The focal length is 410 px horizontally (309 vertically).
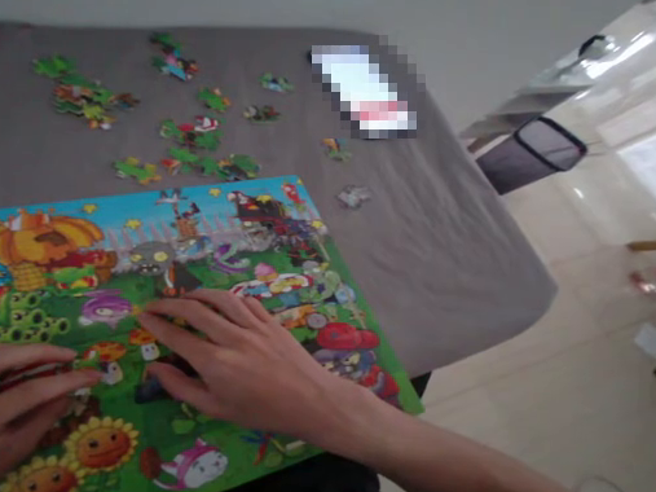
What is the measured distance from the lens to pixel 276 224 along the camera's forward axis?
376 mm

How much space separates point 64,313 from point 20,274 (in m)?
0.050

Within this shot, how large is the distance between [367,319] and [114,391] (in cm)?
21.3

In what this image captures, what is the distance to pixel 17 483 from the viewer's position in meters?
0.212

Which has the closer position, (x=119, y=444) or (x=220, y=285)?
(x=119, y=444)

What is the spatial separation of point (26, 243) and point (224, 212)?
16.1cm

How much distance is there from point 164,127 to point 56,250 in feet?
0.597

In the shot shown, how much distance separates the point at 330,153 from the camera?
44.1 centimetres

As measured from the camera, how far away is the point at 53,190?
0.981 feet

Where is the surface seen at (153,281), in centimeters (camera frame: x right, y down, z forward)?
(-13.8, 3.7, 30.7)

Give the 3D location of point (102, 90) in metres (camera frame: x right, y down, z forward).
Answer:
(-0.209, -0.192, 0.354)

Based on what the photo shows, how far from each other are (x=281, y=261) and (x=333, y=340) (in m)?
0.097

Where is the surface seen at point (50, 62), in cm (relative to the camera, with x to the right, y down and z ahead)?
(-25.4, -22.5, 34.2)

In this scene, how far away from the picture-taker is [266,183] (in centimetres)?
39.2

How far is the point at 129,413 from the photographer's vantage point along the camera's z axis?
0.258 m

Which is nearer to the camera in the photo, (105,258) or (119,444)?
(119,444)

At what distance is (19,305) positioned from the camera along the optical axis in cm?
25.4

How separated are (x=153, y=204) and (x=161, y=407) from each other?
21.0 cm

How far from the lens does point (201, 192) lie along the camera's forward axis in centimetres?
35.7

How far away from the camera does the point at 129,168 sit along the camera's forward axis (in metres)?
0.337
